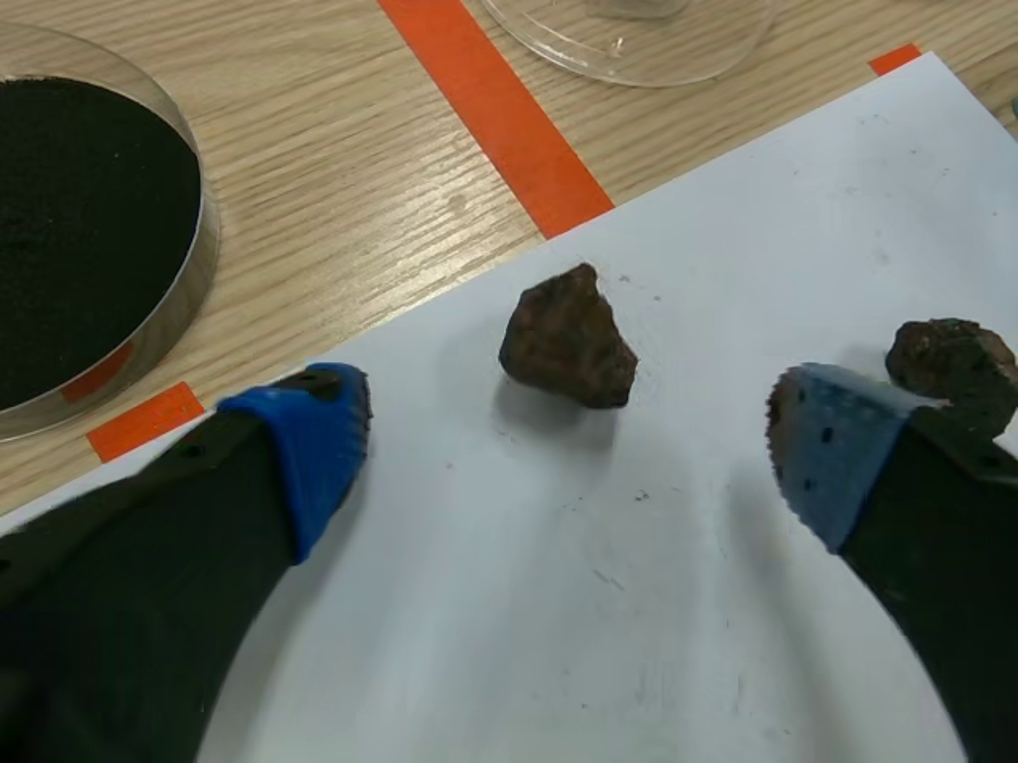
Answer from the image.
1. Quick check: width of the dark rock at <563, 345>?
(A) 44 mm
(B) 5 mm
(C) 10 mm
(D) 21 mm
D
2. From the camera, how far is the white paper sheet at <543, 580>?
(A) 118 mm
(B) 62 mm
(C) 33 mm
A
